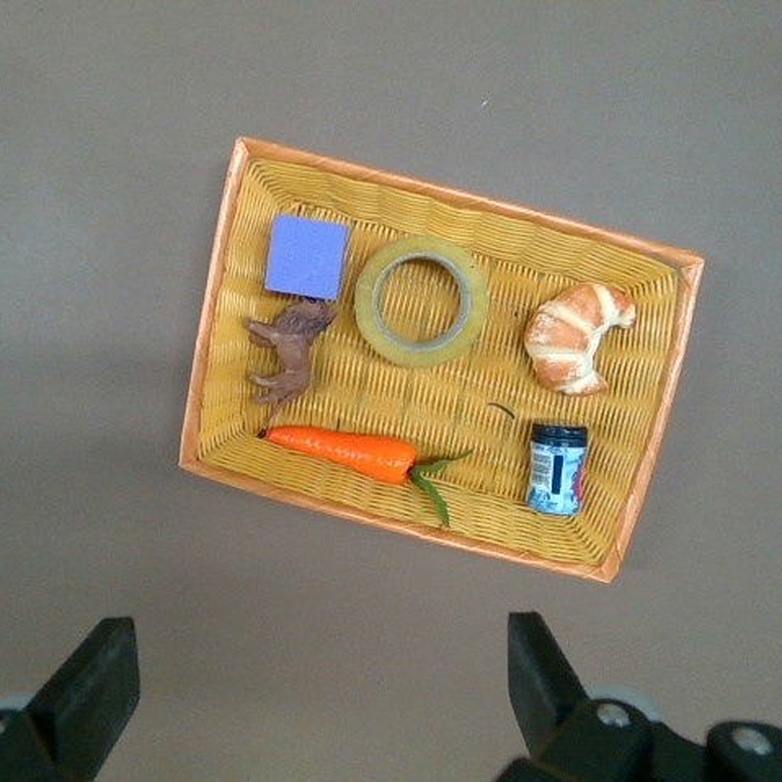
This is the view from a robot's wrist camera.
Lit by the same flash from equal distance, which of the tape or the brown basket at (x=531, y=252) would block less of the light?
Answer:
The tape.
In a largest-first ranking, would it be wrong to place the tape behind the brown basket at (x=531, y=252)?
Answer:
No.
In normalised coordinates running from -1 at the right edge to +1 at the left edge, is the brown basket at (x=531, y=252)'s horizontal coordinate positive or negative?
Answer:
Negative.
